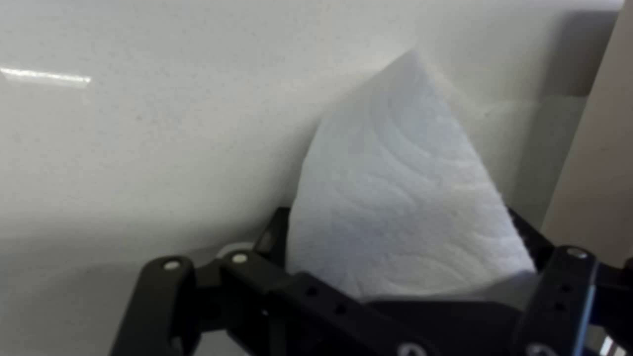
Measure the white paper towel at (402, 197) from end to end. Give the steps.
Real span ≈ 7.5 cm
Edge pixels: (288, 260), (478, 157)
Span in the image = √((478 - 288)² + (260 - 157)²) = 216 px
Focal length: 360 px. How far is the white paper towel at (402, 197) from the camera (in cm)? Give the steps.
Depth = focal length × real span / span in the image = 360 × 7.5 / 216 = 12.5 cm
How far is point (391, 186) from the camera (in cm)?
12.5
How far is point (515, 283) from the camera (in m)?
0.113
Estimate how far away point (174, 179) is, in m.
0.130
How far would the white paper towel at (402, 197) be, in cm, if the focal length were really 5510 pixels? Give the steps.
Depth = focal length × real span / span in the image = 5510 × 7.5 / 216 = 191.3 cm
